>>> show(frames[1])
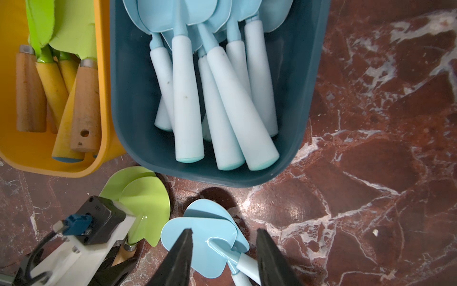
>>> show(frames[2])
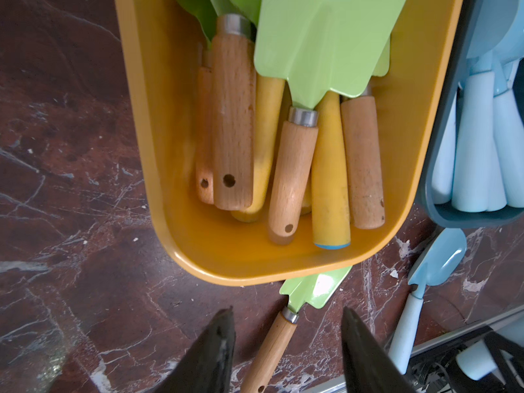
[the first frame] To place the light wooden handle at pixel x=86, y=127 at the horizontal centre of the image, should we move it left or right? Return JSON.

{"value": "right"}

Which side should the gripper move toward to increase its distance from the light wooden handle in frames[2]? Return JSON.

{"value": "left"}

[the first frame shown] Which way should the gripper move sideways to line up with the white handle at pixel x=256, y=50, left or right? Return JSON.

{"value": "right"}

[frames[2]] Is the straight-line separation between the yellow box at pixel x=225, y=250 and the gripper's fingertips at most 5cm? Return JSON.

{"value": false}

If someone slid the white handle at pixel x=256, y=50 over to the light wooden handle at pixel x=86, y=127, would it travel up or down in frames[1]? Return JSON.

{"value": "down"}

